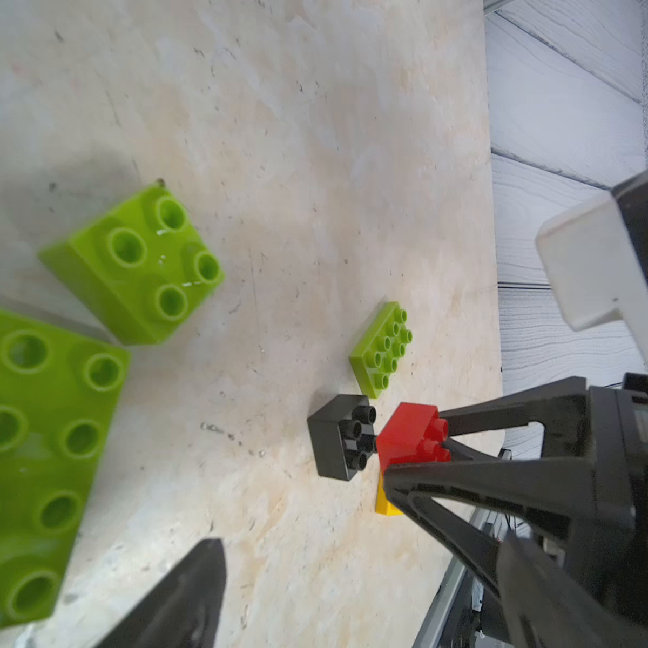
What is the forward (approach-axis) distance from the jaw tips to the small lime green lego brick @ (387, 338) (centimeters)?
14.7 cm
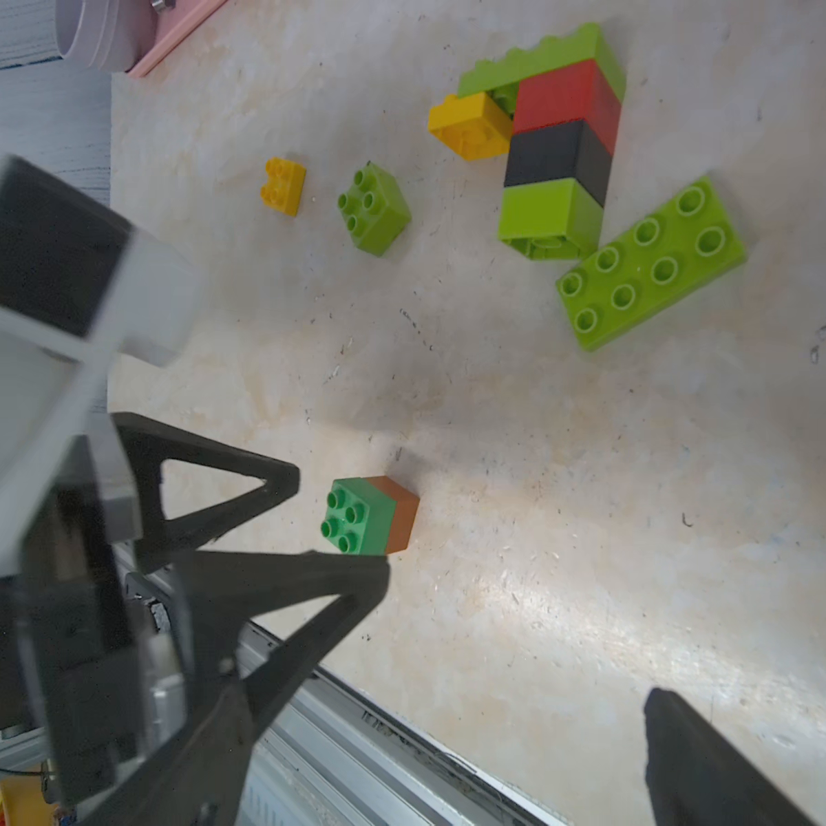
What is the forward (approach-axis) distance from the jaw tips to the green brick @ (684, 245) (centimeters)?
11.6 cm
